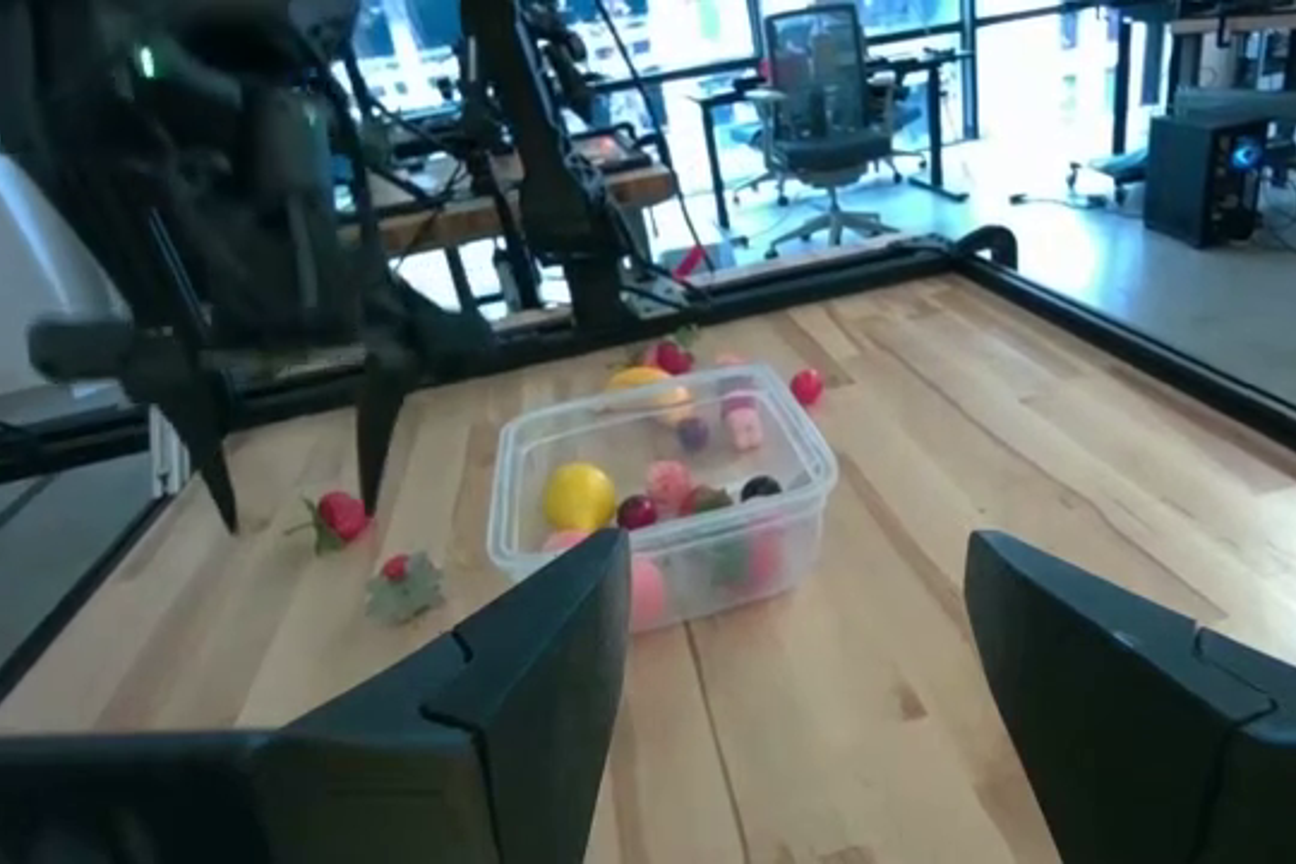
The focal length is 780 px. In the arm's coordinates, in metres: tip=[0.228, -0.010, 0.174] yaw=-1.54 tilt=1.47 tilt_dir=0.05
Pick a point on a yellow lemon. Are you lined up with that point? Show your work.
Yellow lemon: pixel (582, 490)
Spot straight below the gripper: below the picture
Offset right in the picture ≈ -0.127 m
Offset up in the picture ≈ 0.290 m
Picture right, in the arm's axes = (cos(yaw), sin(yaw)) = (cos(-1.54), sin(-1.54)) = (0.031, -1.000)
Picture up, in the arm's axes = (-sin(yaw), cos(yaw)) = (1.000, 0.031)
Move = offset right × picture right + offset up × picture up = -0.127 × (0.031, -1.000) + 0.290 × (1.000, 0.031) = (0.286, 0.136) m
Target = tip + move = (0.228, -0.010) + (0.286, 0.136) = (0.514, 0.126) m
Length of the move = √(0.286² + 0.136²) = 0.317 m
Lined up (within 0.02 m)? 0.317 ≥ 0.02, so no
